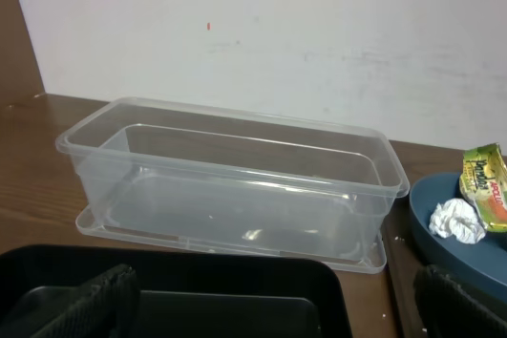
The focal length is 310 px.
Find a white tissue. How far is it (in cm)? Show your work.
Position in the image: (455, 221)
Opposite edges: (455, 236), (464, 200)
Size in pixels = sqrt((464 - 455)^2 + (236 - 200)^2) = 37 px
Real size: about 4.3 cm
Distance = focal length * real size / size in pixels = 310 * 4.3 / 37 = 36.0 cm
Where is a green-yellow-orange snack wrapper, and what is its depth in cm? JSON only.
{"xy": [489, 190], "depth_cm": 37.9}
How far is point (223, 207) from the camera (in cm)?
29.4
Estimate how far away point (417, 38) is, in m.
0.516
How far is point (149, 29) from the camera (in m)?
0.561
